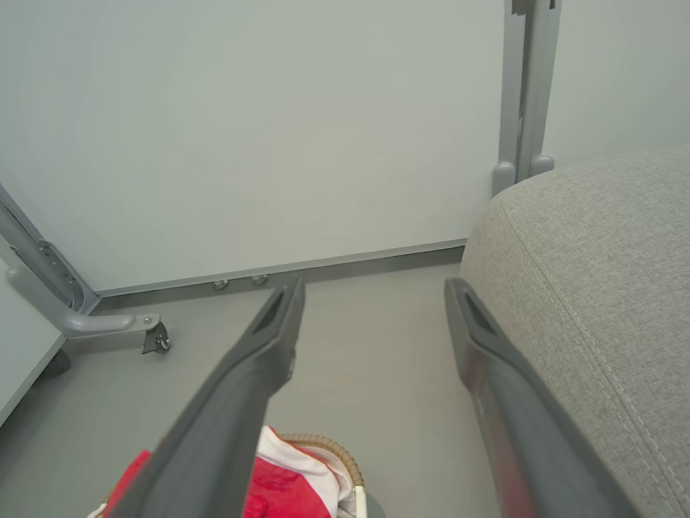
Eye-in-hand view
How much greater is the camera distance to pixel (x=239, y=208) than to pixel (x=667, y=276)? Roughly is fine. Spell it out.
four hundred seventy-four millimetres

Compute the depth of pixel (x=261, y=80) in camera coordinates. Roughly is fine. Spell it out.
five hundred fifty-two millimetres

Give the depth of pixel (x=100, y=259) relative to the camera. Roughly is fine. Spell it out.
seven hundred sixty-nine millimetres

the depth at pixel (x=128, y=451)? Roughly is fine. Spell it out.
five hundred seventy-nine millimetres

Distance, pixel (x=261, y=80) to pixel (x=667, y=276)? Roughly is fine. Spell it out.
five hundred fifty-nine millimetres

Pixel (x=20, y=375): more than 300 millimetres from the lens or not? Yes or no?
yes

